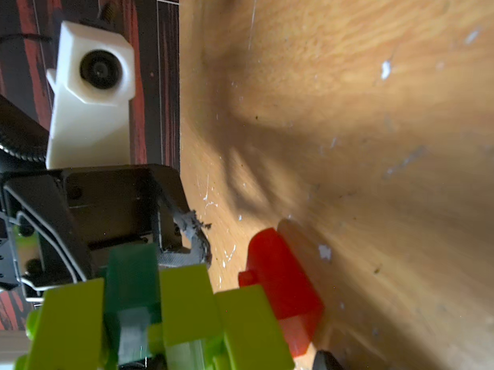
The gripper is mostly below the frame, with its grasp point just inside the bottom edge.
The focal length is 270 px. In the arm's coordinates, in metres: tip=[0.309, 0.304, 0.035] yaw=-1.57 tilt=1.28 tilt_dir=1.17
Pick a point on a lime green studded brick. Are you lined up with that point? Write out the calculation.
Lime green studded brick: at (192, 331)
Going straight down, the gripper lands at: (238, 367)
Offset right in the picture: about 0.003 m
Offset up in the picture: about 0.017 m
Picture right, in the arm's axes = (cos(yaw), sin(yaw)) = (cos(-1.57), sin(-1.57)) = (0.001, -1.000)
Picture up, in the arm's axes = (-sin(yaw), cos(yaw)) = (1.000, 0.001)
Move = offset right * picture right + offset up * picture up = 0.003 * (0.001, -1.000) + 0.017 * (1.000, 0.001) = (0.017, -0.003) m
New position = tip + move = (0.309, 0.304) + (0.017, -0.003) = (0.326, 0.301) m
Distance to move = sqrt(0.017^2 + (-0.003)^2) = 0.017 m
Lined up (within 0.02 m)? 0.017 < 0.02, so yes
